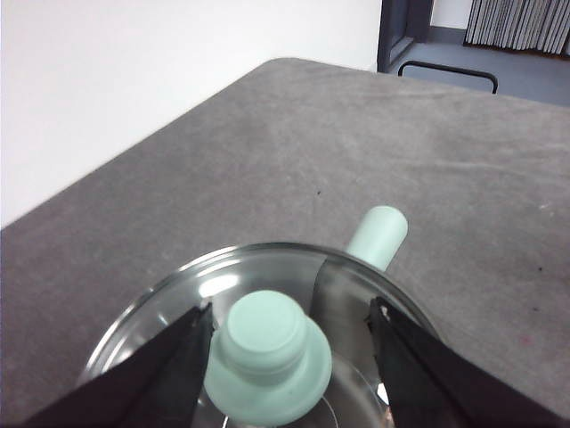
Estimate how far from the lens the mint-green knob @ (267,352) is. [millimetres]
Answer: 135 mm
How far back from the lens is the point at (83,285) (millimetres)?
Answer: 393 mm
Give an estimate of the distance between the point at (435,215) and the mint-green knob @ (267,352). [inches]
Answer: 14.4 in
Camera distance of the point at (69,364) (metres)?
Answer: 0.332 m
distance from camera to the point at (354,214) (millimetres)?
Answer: 460 mm
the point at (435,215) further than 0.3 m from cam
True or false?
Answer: true
